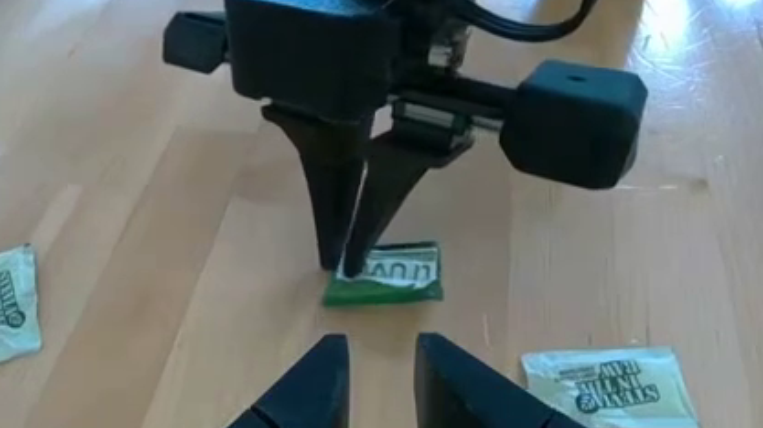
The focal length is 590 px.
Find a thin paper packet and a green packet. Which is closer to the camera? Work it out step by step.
Thin paper packet: pixel (617, 388), depth ≈ 23.7 cm
Green packet: pixel (397, 278), depth ≈ 26.9 cm
Depths: 23.7 < 26.9
Answer: thin paper packet
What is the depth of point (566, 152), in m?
0.19
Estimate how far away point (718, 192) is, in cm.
29.4
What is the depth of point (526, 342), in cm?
25.2
